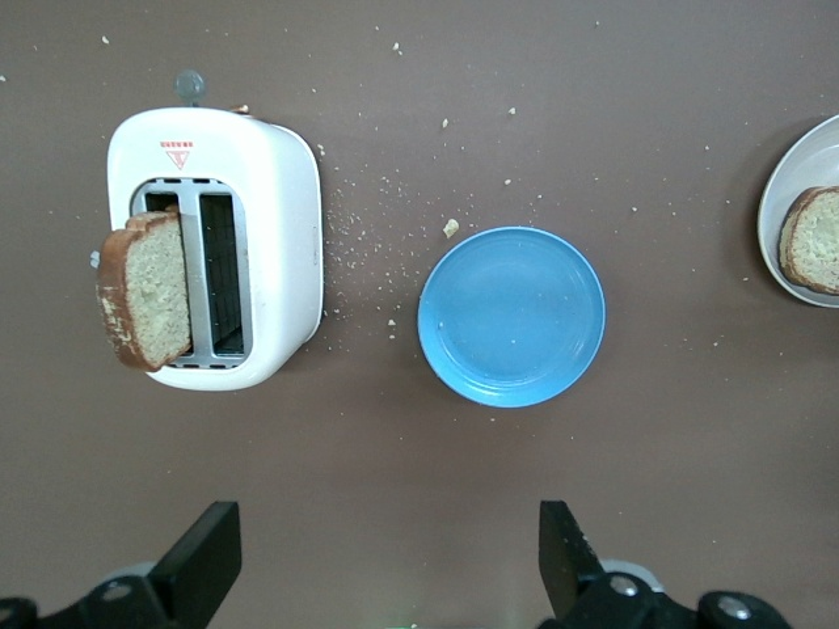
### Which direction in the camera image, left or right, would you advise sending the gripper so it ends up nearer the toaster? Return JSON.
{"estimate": "left"}

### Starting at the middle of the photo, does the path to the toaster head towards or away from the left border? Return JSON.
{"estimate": "towards"}

